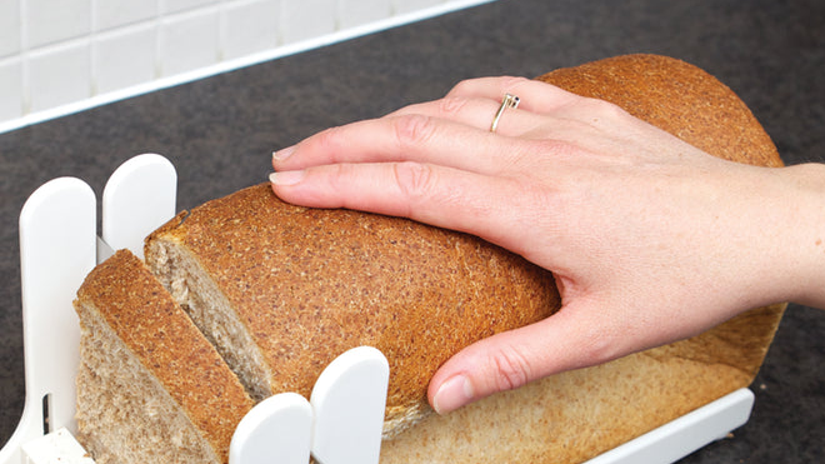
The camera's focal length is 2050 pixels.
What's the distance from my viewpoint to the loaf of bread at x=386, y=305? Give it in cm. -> Around 65.1cm.
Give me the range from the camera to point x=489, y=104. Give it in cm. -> Around 70.2cm.
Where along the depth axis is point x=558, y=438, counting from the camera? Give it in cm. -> Around 73.4cm.
